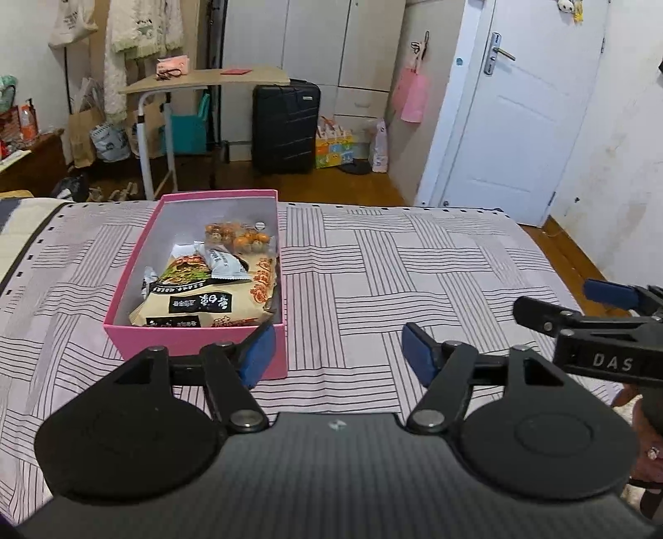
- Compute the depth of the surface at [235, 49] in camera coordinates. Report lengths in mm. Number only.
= 1352
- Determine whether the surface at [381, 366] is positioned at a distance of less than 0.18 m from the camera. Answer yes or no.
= No
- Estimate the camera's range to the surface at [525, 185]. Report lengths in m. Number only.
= 1.54
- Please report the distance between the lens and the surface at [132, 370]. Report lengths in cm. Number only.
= 7
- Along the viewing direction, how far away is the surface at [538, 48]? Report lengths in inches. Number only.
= 40
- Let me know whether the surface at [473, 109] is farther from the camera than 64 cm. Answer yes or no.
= Yes
